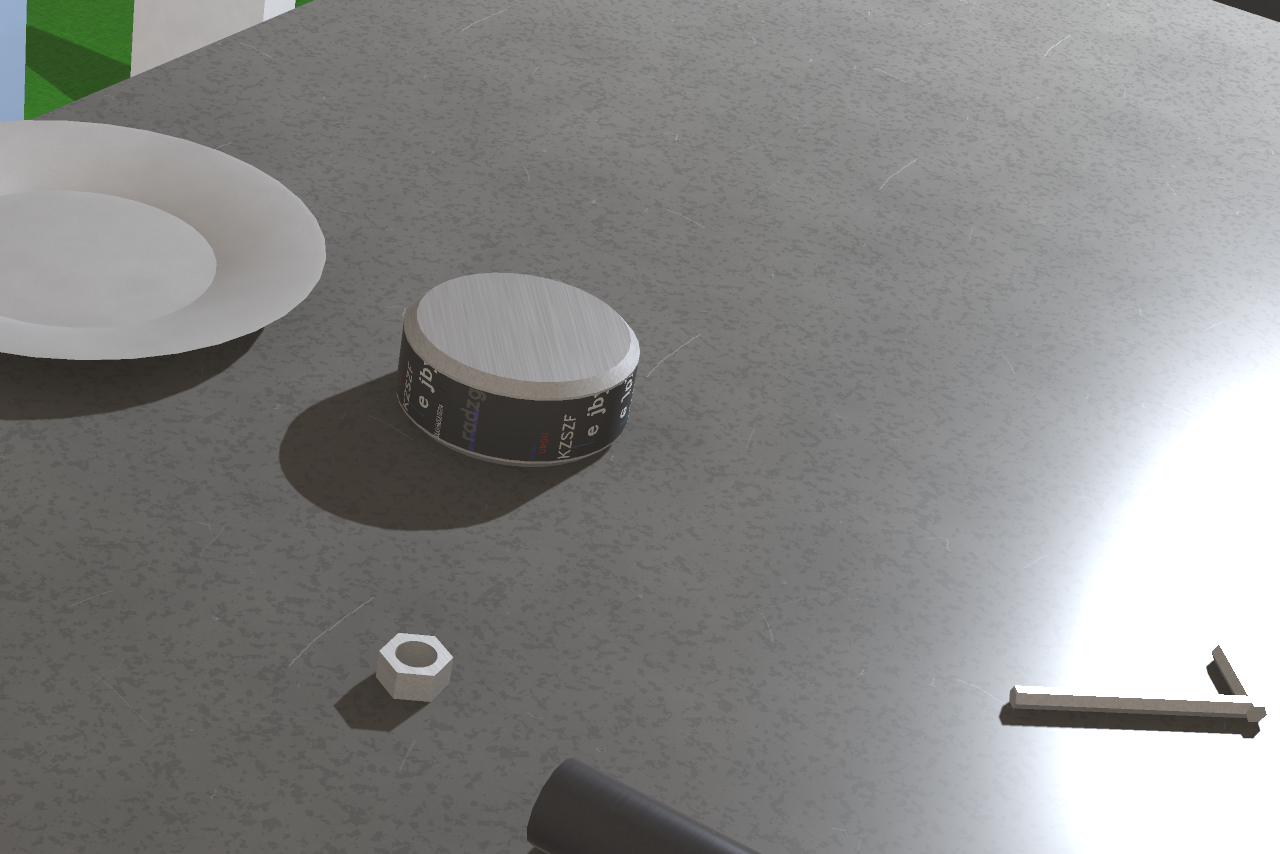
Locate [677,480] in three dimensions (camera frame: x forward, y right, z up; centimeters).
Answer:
(80.1, 1.3, -1.9)

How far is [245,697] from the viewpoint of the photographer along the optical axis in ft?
2.174

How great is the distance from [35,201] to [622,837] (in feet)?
1.369

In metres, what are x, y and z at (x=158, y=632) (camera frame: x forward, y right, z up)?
(0.681, -0.145, -0.062)

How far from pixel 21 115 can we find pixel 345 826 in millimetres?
1720

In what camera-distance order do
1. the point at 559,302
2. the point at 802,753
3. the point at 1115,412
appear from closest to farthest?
the point at 802,753
the point at 559,302
the point at 1115,412

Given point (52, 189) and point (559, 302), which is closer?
point (559, 302)

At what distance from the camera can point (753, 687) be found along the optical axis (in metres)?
0.707

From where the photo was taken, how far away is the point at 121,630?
67.9 cm

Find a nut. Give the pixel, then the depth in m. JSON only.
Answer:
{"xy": [414, 667], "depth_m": 0.671}

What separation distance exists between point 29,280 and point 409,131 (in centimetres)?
22.6

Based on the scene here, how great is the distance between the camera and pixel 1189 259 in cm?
103.1

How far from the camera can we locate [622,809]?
609 millimetres

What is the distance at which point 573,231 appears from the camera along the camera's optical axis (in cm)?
95.3

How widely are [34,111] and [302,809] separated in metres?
2.607

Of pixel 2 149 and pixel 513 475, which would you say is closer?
pixel 513 475

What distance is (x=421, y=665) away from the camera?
0.686 metres

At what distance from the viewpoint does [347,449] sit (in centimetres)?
78.3
